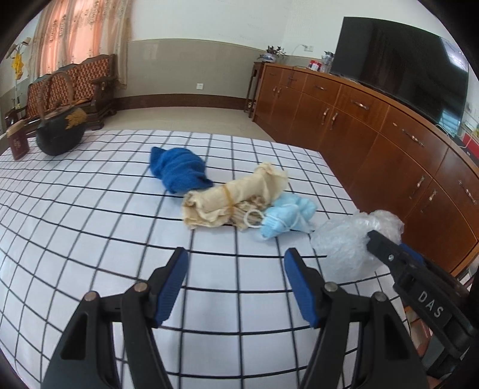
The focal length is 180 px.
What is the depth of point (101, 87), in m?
1.258
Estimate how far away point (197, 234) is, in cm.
18.8
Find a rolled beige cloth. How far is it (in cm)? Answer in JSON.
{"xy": [233, 194], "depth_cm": 18.3}
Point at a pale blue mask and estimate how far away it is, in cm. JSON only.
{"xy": [284, 215], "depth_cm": 17.3}
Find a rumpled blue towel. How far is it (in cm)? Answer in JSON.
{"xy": [177, 168], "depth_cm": 19.7}
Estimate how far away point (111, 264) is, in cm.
14.0
